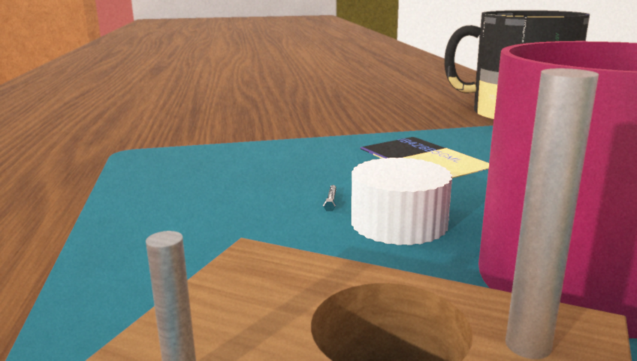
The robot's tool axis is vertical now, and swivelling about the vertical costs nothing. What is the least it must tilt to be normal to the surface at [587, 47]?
~90 degrees

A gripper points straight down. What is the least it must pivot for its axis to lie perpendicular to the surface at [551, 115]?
~90 degrees

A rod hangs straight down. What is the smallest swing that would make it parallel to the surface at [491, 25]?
~0 degrees

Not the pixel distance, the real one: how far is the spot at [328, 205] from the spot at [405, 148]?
~0.128 m

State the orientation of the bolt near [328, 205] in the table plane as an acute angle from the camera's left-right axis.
~84 degrees

